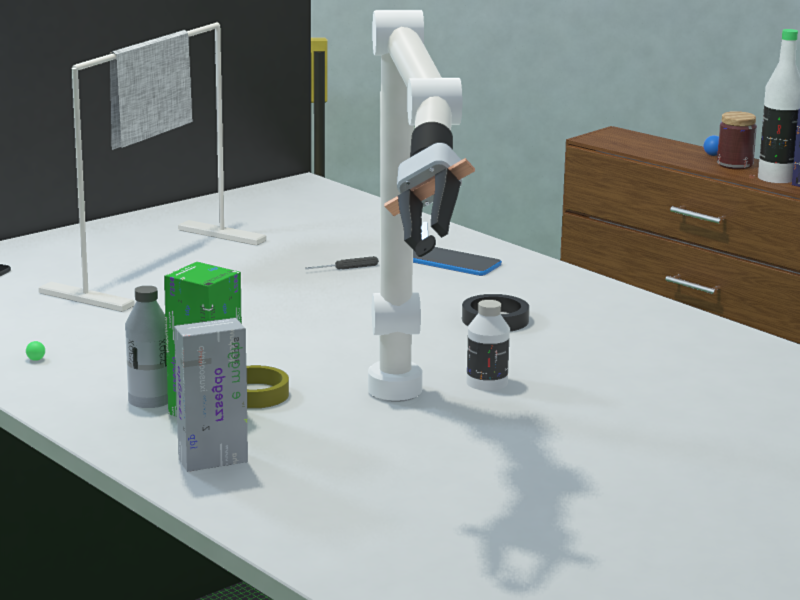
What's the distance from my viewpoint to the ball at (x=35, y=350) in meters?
From the look of it, the ball at (x=35, y=350) is 2.50 m from the camera.
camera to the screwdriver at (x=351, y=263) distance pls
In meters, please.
The screwdriver at (x=351, y=263) sits 2.90 m from the camera.
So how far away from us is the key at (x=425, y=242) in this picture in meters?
The key at (x=425, y=242) lies at roughly 1.98 m from the camera.
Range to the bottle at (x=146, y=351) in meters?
Relative to the camera, the bottle at (x=146, y=351) sits at a depth of 2.34 m.
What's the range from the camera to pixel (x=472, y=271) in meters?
Measured from the camera, pixel (x=472, y=271) is 2.88 m away.
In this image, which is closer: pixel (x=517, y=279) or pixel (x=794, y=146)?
Between pixel (x=517, y=279) and pixel (x=794, y=146), the one closer to the camera is pixel (x=517, y=279).
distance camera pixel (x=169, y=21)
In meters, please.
Seen from the camera, pixel (x=169, y=21) lies at a depth of 3.12 m.
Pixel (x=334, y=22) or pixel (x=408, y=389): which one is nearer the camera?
From the camera's viewpoint, the closer of pixel (x=334, y=22) and pixel (x=408, y=389) is pixel (x=408, y=389).
